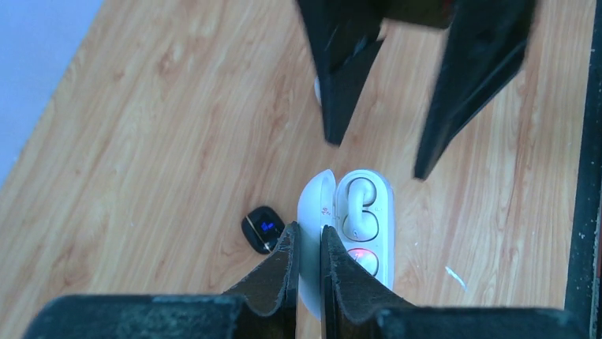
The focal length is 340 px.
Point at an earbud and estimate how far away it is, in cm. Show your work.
Location: (361, 225)
Endpoints: (360, 178), (360, 241)
Size in the image = 241 - 178 = 63 px
True size ≈ 2.7 cm
Depth = focal length × true size / size in the image = 340 × 2.7 / 63 = 14.6 cm
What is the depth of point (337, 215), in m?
0.149
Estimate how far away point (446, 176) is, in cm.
40.5
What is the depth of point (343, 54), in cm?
17.4
